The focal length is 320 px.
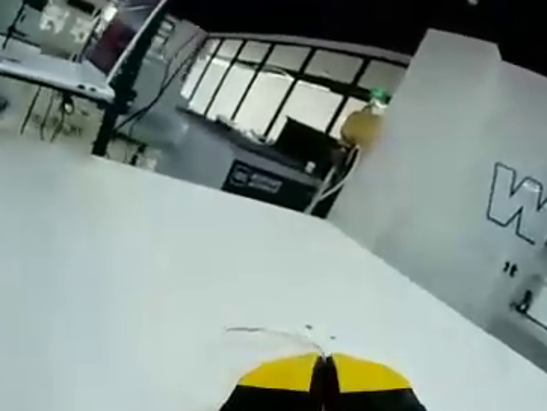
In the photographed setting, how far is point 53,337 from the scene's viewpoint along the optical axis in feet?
0.60

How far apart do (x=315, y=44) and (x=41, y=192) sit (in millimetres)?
4593

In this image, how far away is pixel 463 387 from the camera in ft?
1.18

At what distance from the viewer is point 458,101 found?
90.35 inches

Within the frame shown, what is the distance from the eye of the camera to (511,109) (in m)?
2.02

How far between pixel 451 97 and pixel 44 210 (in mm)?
2868

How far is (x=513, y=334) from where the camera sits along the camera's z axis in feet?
4.93

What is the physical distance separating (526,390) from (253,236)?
65.0 cm

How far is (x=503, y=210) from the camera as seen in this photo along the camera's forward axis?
2.00 m

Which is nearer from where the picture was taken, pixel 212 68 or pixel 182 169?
pixel 182 169

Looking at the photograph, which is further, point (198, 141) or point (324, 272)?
point (198, 141)

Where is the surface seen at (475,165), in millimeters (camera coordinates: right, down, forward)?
(1606, -330, 2179)

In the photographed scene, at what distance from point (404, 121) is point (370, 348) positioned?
2602mm

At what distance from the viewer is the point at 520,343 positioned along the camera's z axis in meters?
1.44

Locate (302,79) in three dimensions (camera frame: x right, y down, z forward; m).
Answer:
(0.386, -1.791, 4.265)

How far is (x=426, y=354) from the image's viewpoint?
0.43 m

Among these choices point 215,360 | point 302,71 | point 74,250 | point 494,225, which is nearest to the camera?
point 215,360

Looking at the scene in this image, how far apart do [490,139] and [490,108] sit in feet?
0.95

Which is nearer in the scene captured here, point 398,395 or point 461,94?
point 398,395

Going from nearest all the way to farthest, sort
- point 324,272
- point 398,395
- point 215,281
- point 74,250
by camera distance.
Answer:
point 398,395
point 74,250
point 215,281
point 324,272

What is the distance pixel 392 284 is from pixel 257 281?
431 millimetres

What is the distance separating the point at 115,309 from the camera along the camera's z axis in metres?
0.25

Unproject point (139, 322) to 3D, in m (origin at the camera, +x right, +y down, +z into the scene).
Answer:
(-0.122, 0.103, 0.254)
